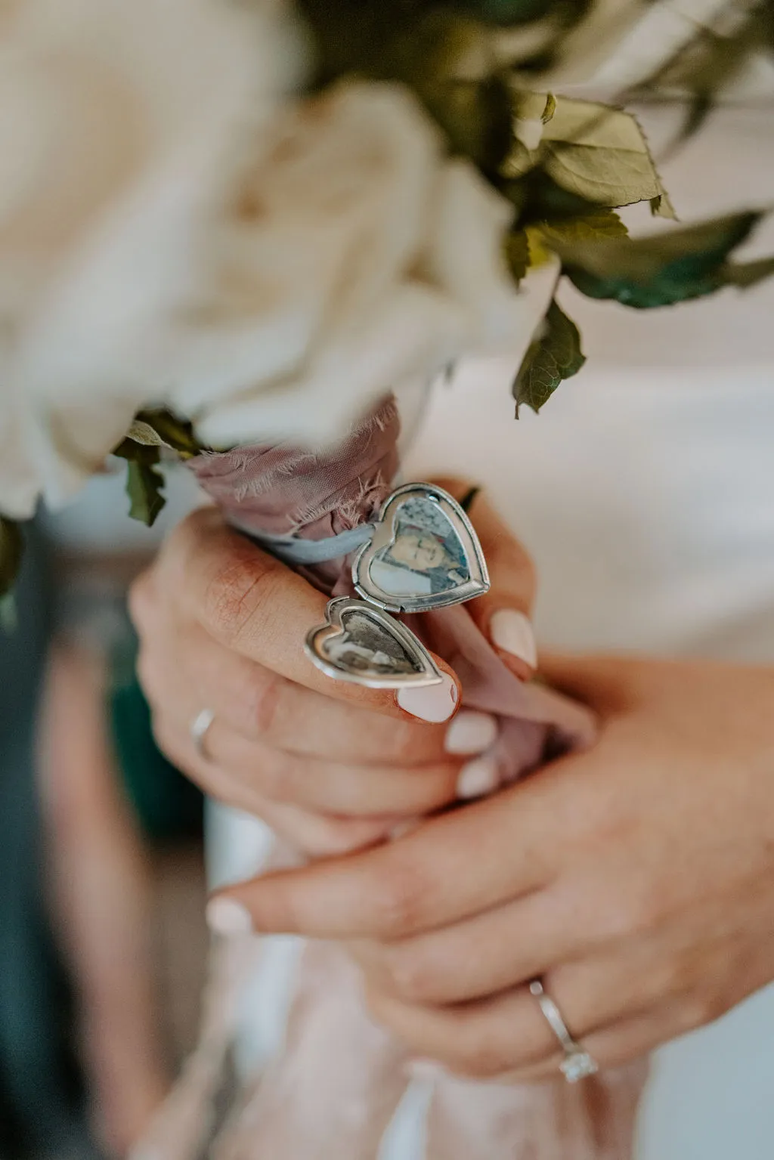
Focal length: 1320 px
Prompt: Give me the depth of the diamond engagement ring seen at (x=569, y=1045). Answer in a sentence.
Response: The depth is 22.3 cm.

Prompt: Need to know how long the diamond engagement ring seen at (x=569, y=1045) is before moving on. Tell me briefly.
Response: Looks like 1.9 cm.

